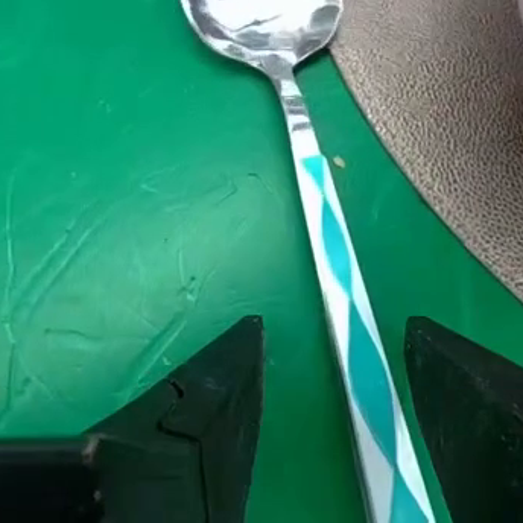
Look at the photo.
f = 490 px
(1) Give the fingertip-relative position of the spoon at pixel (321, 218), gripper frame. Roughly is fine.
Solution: 0 centimetres to the left, 2 centimetres up, 2 centimetres forward
